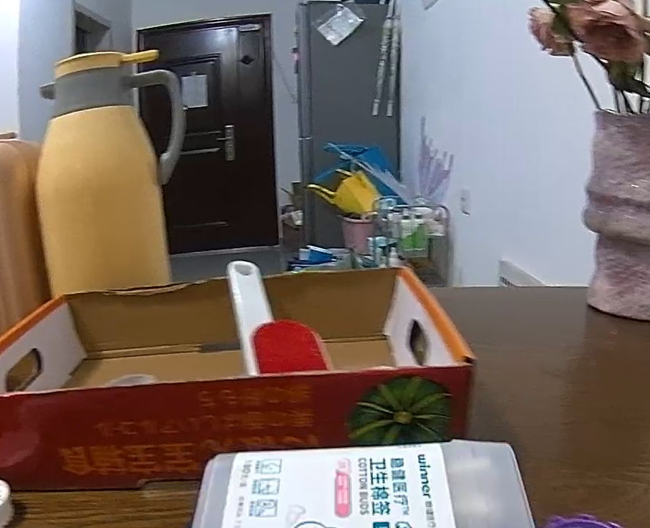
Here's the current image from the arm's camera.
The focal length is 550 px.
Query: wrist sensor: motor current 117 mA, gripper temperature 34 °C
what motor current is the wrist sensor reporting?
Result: the wrist sensor reports a motor current of 117 mA.
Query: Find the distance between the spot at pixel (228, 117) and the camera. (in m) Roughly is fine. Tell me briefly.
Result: The spot at pixel (228, 117) sits 4.6 m from the camera.
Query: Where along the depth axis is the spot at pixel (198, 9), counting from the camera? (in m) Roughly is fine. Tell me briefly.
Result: The depth of the spot at pixel (198, 9) is 4.4 m.
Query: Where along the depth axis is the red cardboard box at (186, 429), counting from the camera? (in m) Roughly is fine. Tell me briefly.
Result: In this image, the depth of the red cardboard box at (186, 429) is roughly 0.3 m.
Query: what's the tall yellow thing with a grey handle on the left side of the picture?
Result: a thermos jug
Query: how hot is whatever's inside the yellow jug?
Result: i can't tell from a photo how hot it is, or even whether there's anything inside.
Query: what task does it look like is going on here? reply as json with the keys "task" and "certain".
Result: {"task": "sorting or tidying items on a table, maybe into or out of the open box", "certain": false}
